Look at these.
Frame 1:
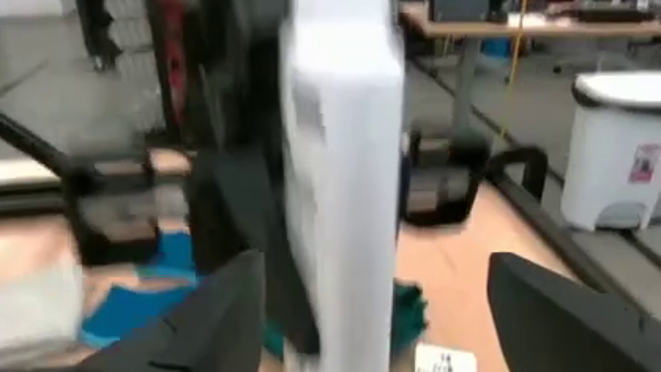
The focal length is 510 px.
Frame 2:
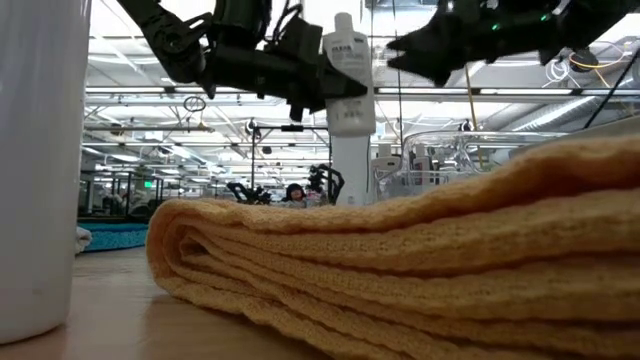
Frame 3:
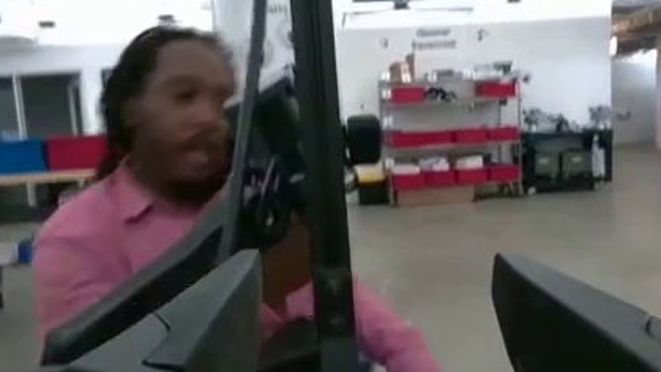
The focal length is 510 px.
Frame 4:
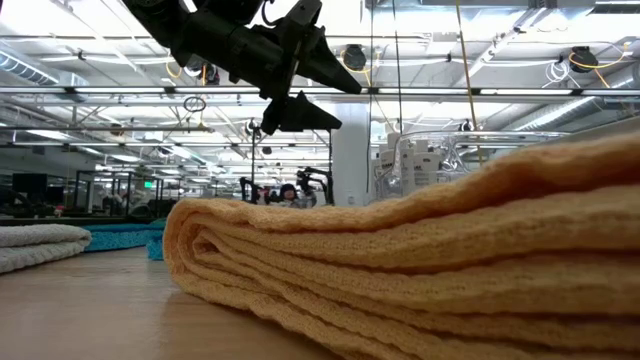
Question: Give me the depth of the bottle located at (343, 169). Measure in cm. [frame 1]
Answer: 12.6

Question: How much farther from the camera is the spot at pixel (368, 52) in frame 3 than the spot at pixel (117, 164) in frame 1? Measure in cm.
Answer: 487.7

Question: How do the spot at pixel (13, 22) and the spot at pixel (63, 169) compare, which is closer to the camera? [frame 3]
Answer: spot at pixel (63, 169)

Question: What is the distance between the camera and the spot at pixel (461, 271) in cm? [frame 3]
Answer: 365.4

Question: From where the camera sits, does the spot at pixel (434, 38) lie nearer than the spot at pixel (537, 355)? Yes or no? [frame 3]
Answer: No

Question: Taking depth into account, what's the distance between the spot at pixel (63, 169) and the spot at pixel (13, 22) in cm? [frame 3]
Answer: 220.3

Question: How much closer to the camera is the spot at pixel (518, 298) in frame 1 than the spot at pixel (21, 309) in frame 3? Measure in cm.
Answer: 351.2

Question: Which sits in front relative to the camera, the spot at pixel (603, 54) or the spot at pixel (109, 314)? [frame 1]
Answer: spot at pixel (109, 314)

